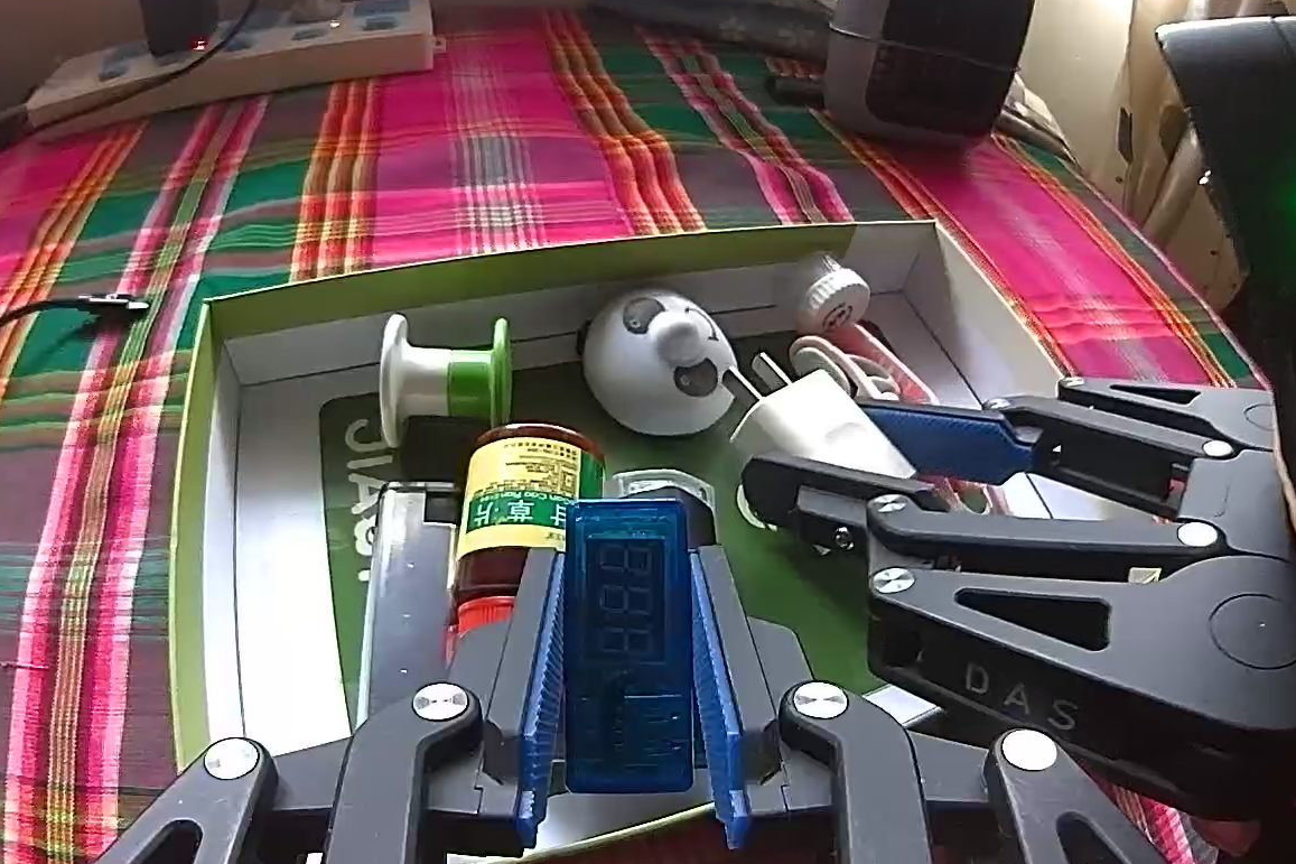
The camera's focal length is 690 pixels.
Q1. Should a person facing the camera turn right to look at the white power strip seen at [242, 62]?
A1. yes

Q2. If the picture were rotated 90 degrees to the right, would the grey heater seen at [931, 28] sit below or above the green-and-white spool seen at [449, 387]?
A2. below

Q3. In a camera frame with z pointing forward, is the z-offset from the white wall charger seen at [819, 432] to the grey heater seen at [931, 28] negative or positive?
A3. positive

Q4. If a photographer sorted just the round white knob seen at [830, 291] and the translucent blue USB meter seen at [628, 639] into near and far layers, would the translucent blue USB meter seen at [628, 639] go in the background or the foreground?
A4. the foreground

Q5. If the arm picks up the translucent blue USB meter seen at [628, 639] and sets it down on the round white knob seen at [830, 291], is its sideways motion in the image leftward?
A5. no

